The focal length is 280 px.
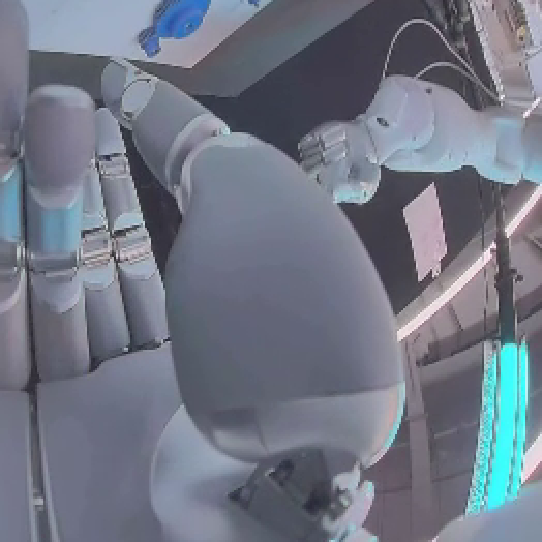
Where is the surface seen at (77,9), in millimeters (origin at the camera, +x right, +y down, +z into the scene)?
(-128, -144, 122)

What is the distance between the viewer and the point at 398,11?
61.9 centimetres

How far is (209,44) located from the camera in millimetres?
320

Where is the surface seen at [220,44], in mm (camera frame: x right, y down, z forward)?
(-60, -256, 338)

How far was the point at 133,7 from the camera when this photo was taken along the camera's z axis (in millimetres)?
162

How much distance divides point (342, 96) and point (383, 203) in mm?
465

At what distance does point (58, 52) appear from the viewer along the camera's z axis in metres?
0.146

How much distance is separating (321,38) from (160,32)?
60.2cm

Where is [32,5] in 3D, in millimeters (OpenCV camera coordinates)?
(-139, -127, 90)

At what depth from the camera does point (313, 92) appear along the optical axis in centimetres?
70.7

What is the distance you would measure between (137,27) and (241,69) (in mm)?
373

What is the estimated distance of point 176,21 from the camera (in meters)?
0.198

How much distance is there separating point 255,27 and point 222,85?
0.217 metres

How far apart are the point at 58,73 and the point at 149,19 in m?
0.097

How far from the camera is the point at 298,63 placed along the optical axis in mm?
678

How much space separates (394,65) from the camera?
0.677m

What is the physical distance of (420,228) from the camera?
3.734ft
